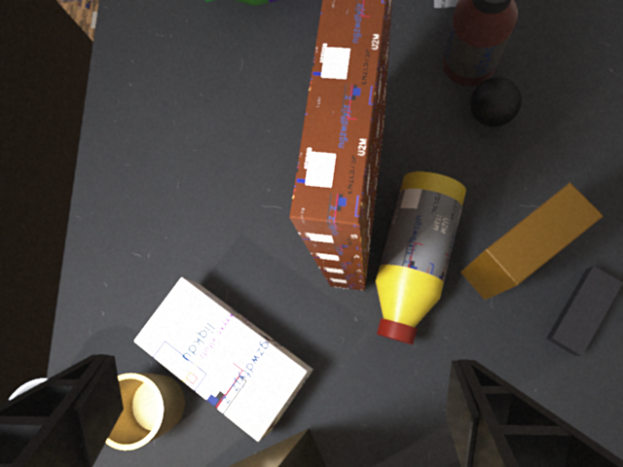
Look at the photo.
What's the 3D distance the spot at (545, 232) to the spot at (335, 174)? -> 19 centimetres
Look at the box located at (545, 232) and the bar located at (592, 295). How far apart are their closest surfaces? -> 3 centimetres
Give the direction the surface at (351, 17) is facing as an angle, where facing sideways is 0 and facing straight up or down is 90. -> 90°
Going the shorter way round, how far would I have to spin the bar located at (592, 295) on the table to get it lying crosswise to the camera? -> 57°
